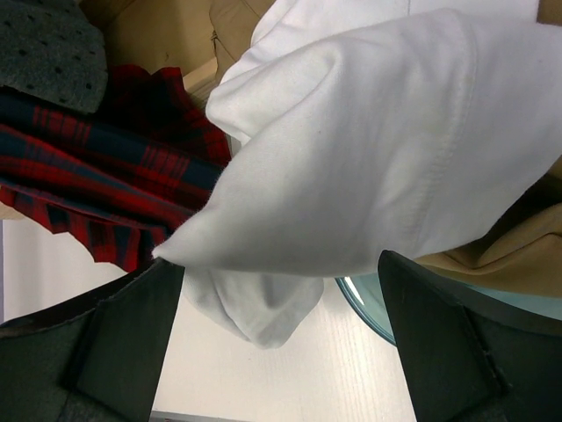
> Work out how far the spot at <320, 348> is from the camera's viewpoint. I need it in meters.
0.321
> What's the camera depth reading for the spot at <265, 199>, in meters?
0.122
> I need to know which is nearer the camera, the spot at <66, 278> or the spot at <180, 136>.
spot at <180, 136>
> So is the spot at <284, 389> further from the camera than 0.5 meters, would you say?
Nope
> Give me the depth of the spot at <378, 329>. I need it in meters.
0.216
